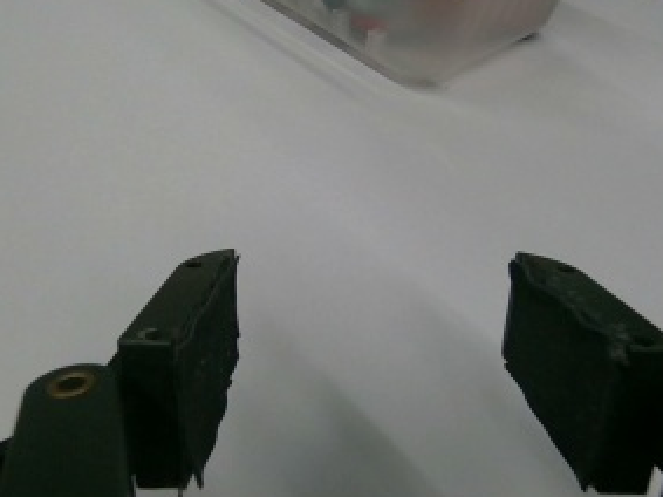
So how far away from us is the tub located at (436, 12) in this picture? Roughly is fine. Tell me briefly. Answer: Measured from the camera, the tub located at (436, 12) is 22 cm away.
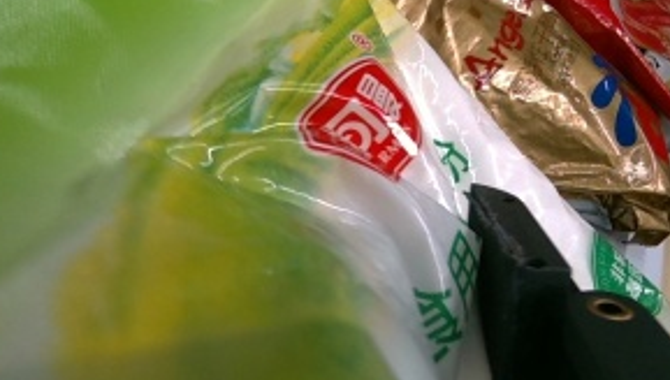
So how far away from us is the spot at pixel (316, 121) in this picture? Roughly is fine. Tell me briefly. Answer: Measured from the camera, the spot at pixel (316, 121) is 10 cm away.
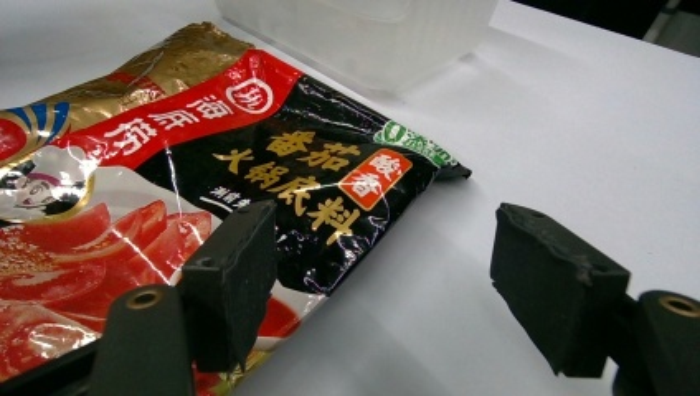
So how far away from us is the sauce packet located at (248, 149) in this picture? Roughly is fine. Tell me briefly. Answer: Measured from the camera, the sauce packet located at (248, 149) is 17 cm away.
